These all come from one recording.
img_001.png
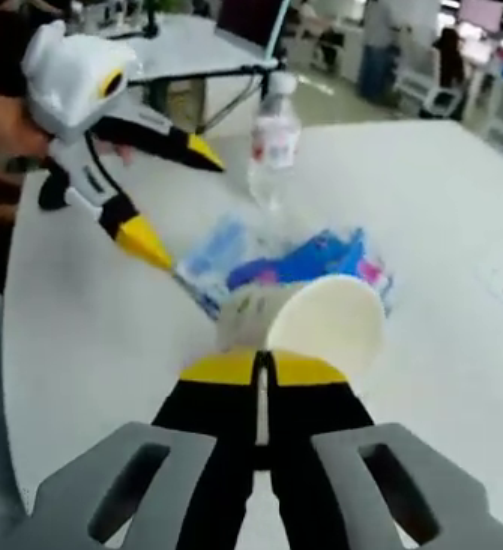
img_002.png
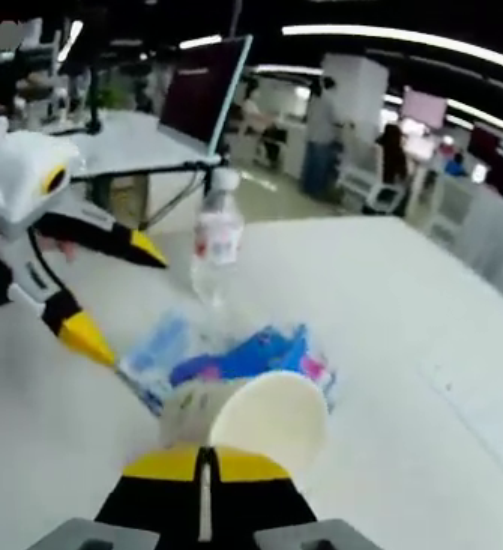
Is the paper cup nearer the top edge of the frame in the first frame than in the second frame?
yes
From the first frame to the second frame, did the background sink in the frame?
yes
